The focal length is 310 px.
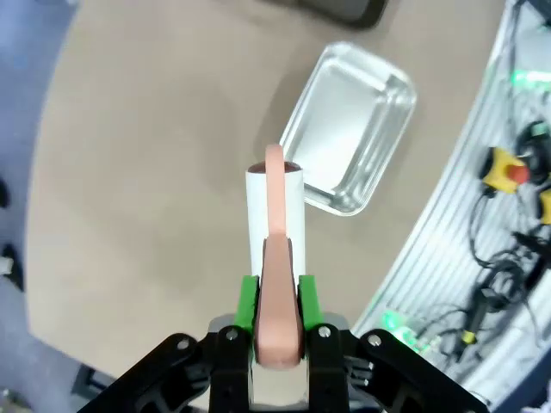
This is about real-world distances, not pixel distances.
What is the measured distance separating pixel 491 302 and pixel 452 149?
1.517 ft

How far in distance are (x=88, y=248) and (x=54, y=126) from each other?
201 millimetres

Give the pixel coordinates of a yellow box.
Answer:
[504, 169]

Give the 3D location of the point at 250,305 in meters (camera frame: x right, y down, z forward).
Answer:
(-0.010, 0.040, 0.128)

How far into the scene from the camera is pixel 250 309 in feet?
0.414

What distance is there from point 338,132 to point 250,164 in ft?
0.412

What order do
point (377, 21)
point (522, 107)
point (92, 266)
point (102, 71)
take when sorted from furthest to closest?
1. point (522, 107)
2. point (92, 266)
3. point (102, 71)
4. point (377, 21)

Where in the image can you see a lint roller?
(277, 258)

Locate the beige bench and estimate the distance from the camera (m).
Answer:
[145, 172], 0.410 m

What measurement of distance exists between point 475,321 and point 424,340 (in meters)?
0.163

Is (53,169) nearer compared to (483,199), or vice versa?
(53,169)

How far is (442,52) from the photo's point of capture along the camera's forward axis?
14.39 inches

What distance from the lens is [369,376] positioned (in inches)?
3.77

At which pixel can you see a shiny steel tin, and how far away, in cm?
(354, 128), 39.8 cm

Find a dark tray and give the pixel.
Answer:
[345, 8]

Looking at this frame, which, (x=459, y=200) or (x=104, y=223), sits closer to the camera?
(x=104, y=223)

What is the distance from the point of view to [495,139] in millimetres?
551

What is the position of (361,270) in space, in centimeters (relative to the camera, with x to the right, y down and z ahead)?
(13.5, 9.2, 46.8)

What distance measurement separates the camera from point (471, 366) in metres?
0.729

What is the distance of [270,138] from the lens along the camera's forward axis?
402mm

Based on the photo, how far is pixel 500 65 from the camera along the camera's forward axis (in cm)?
50.0

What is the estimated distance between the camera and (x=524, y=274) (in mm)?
647
